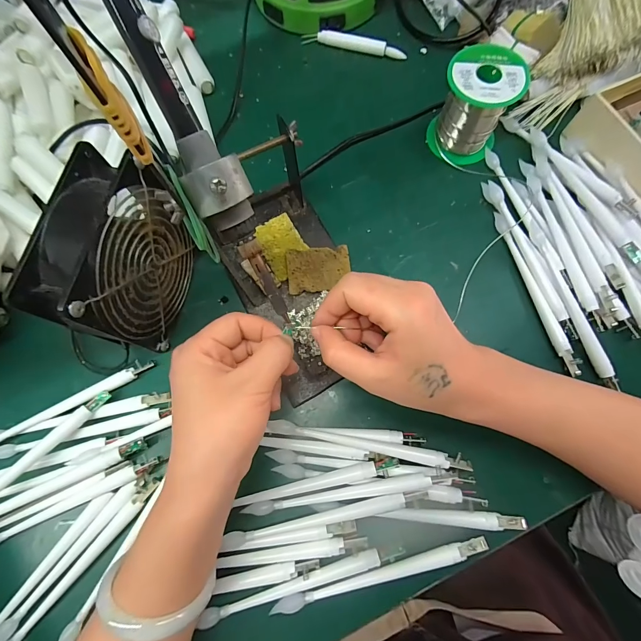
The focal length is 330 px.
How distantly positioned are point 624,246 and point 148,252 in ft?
1.282

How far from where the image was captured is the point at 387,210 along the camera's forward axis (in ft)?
1.080

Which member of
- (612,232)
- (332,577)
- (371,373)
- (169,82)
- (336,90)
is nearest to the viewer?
(169,82)

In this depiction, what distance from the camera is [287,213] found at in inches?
12.53

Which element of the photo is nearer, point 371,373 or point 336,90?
point 371,373

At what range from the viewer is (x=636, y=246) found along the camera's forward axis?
0.284m

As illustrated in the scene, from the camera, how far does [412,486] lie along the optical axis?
0.804ft

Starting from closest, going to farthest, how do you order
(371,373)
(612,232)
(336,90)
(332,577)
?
1. (371,373)
2. (332,577)
3. (612,232)
4. (336,90)

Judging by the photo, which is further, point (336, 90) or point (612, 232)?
point (336, 90)

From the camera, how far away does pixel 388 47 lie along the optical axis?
0.367 m

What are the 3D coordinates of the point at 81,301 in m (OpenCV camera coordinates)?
(-0.138, -0.011, 0.193)

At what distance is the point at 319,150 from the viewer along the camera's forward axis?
1.140ft

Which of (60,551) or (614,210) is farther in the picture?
(614,210)

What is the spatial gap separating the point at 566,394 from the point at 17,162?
0.470 m

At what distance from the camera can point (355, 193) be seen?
335 mm

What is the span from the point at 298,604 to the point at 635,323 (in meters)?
0.348

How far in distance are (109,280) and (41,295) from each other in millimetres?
37

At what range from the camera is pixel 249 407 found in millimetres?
189

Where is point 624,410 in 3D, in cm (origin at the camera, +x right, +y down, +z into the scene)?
(19.9, 5.9, 21.8)

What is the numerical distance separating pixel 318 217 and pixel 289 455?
0.215m

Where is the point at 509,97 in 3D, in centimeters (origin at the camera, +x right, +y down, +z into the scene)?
(15.7, -18.4, 27.5)

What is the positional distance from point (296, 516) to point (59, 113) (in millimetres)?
415

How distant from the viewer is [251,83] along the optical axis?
1.224 ft
